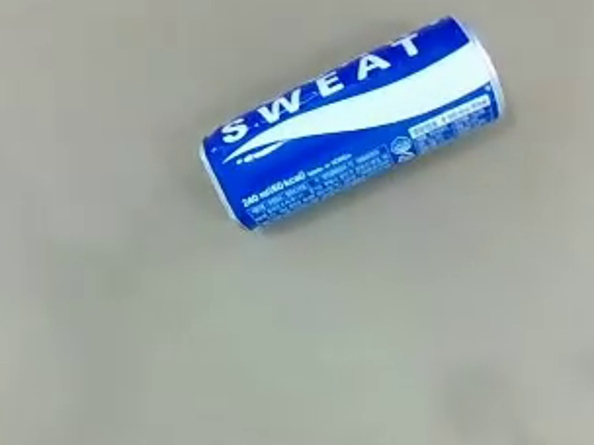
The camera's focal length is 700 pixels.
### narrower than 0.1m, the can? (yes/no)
Yes.

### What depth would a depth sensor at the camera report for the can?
0.284m.

